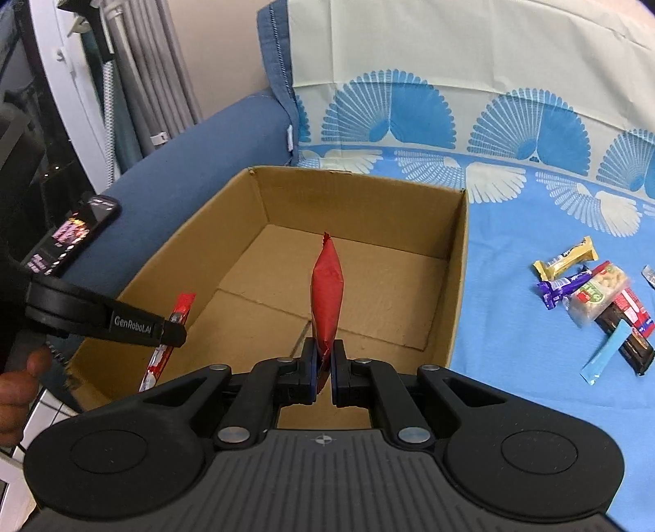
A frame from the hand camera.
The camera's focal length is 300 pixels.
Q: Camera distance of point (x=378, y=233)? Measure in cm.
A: I'd estimate 37.7 cm.
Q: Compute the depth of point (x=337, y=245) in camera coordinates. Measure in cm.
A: It's roughly 40.3 cm from the lens.
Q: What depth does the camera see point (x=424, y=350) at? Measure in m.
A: 0.284 m or so.
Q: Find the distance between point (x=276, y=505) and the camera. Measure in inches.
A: Point (x=276, y=505) sits about 1.5 in away.
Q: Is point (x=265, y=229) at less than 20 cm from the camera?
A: No
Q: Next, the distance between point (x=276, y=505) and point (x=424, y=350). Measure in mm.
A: Straight line: 270 mm.
